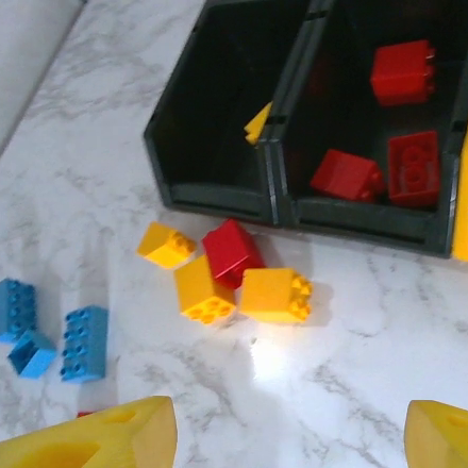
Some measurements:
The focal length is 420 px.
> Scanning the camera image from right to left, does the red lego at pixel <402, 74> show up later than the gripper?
no
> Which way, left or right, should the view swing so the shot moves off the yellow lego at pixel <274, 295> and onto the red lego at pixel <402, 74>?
right
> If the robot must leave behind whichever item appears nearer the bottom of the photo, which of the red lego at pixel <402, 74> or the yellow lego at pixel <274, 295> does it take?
the red lego
